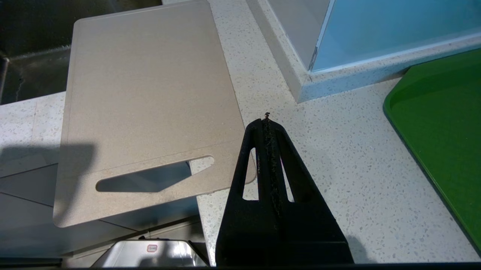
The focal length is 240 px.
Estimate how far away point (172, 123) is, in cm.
35.4
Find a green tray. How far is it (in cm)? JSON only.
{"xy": [439, 123], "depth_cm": 35.4}
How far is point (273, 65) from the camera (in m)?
0.408
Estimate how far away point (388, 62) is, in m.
0.349
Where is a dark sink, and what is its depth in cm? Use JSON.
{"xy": [34, 75], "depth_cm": 69.5}
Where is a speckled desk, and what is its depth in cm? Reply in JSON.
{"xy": [330, 157], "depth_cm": 33.1}
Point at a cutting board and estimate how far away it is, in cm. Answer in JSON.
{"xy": [146, 93], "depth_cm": 38.3}
